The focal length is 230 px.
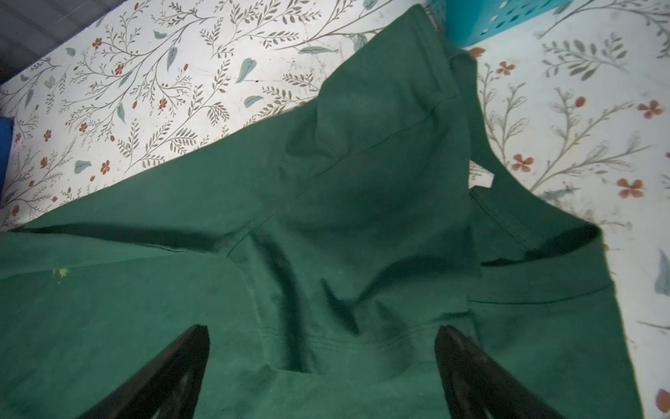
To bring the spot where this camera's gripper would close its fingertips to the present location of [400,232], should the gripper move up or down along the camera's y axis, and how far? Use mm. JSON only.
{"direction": "up", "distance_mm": 30}

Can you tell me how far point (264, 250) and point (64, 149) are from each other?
1.152ft

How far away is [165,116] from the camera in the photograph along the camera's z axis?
0.285 m

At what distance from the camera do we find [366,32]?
0.231 metres

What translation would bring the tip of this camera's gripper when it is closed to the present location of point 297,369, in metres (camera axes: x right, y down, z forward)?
(-0.017, 0.062, 0.077)

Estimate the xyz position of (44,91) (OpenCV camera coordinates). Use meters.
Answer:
(-0.433, -0.165, 0.365)

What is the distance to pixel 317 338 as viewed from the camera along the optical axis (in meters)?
0.174

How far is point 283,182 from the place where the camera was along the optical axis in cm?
21.6

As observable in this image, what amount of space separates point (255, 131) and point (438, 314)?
216 mm

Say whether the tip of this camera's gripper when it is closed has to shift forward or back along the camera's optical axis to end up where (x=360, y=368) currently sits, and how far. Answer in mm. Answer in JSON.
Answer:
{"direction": "forward", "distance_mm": 64}

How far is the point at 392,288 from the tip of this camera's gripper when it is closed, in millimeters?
86

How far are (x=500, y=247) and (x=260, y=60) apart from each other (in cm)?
28.1

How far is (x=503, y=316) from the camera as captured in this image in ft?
0.521

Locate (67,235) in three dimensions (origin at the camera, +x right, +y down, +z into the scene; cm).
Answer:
(-27.7, 3.2, 25.4)

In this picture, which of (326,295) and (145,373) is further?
(326,295)

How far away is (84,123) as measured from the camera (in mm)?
325

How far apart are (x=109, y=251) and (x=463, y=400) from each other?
1.048 feet

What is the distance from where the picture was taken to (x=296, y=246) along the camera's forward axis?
200 millimetres

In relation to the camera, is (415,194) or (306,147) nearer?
(415,194)

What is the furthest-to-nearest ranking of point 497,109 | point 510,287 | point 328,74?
point 328,74 → point 497,109 → point 510,287

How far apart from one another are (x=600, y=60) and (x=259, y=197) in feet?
0.940

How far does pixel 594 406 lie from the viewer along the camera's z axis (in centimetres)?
14.2

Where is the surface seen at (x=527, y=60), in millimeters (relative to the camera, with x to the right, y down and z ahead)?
(163, -108, 187)

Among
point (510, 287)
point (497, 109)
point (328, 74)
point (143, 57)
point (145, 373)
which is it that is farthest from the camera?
point (143, 57)

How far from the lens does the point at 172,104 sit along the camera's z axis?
286mm

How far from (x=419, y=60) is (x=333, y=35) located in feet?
0.337

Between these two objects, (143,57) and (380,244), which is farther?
(143,57)
